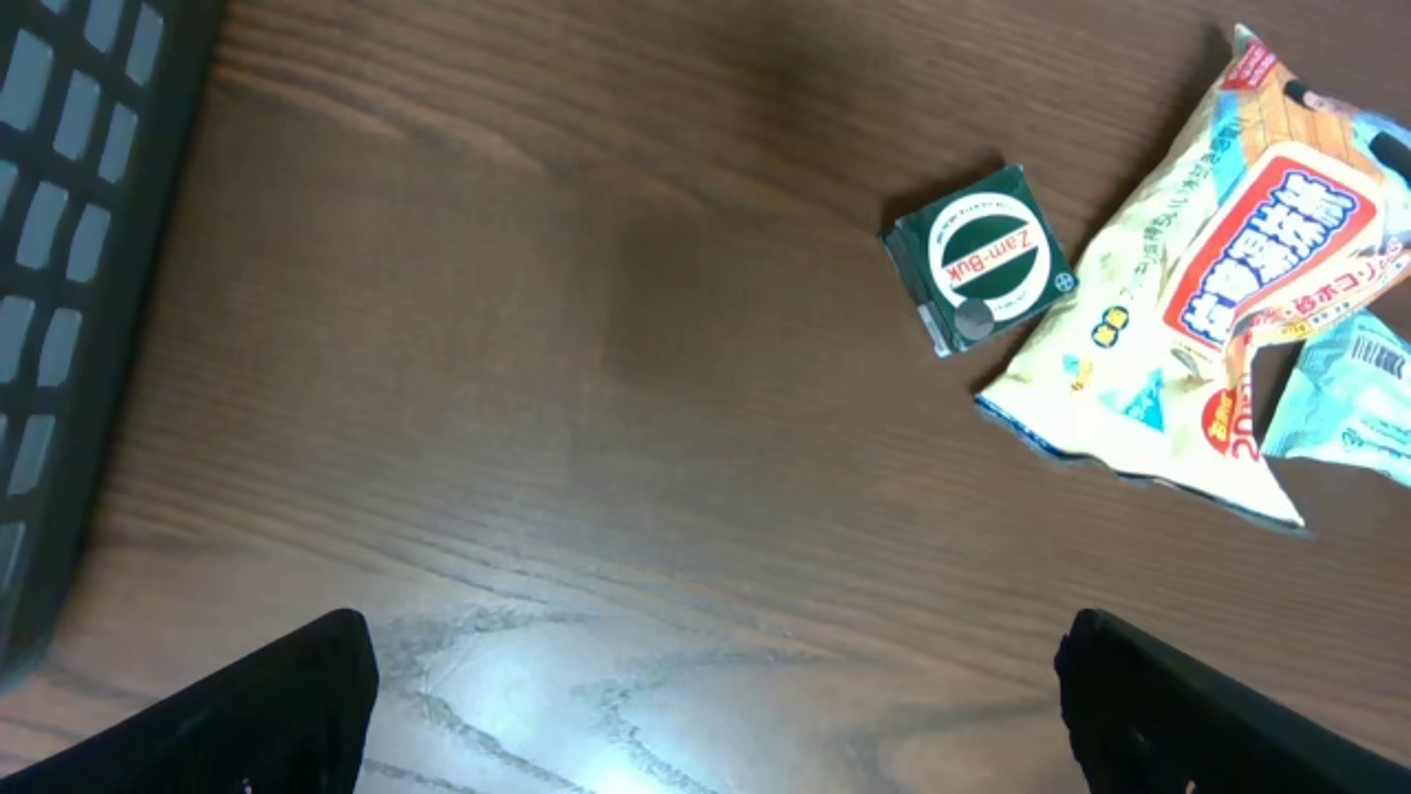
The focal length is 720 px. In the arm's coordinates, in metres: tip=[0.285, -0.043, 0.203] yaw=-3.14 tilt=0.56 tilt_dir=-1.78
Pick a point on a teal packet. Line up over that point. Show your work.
Teal packet: pixel (1345, 404)
Where the gripper would land: (641, 523)
Error right in the image: about 0.340 m
Error up in the image: about 0.057 m
Image right, in the arm's axes = (cos(yaw), sin(yaw)) = (cos(-3.14), sin(-3.14)) = (-1.000, -0.002)
Image up, in the arm's axes = (-sin(yaw), cos(yaw)) = (0.002, -1.000)
Move = error right * image right + error up * image up = 0.340 * (-1.000, -0.002) + 0.057 * (0.002, -1.000) = (-0.340, -0.058) m
Goal = tip + move = (0.285, -0.043) + (-0.340, -0.058) = (-0.055, -0.101) m
Distance to move = sqrt((-0.340)^2 + (-0.058)^2) = 0.345 m
Already lined up (within 0.02 m)? 0.345 >= 0.02, so no
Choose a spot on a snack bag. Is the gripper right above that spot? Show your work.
Snack bag: pixel (1246, 250)
Where the gripper would land: (641, 523)
Error right in the image: about 0.242 m
Error up in the image: about 0.115 m
Image right, in the arm's axes = (cos(yaw), sin(yaw)) = (cos(-3.14), sin(-3.14)) = (-1.000, -0.002)
Image up, in the arm's axes = (-sin(yaw), cos(yaw)) = (0.002, -1.000)
Move = error right * image right + error up * image up = 0.242 * (-1.000, -0.002) + 0.115 * (0.002, -1.000) = (-0.242, -0.115) m
Goal = tip + move = (0.285, -0.043) + (-0.242, -0.115) = (0.043, -0.158) m
Distance to move = sqrt((-0.242)^2 + (-0.115)^2) = 0.268 m
Lined up (within 0.02 m)? 0.268 >= 0.02, so no
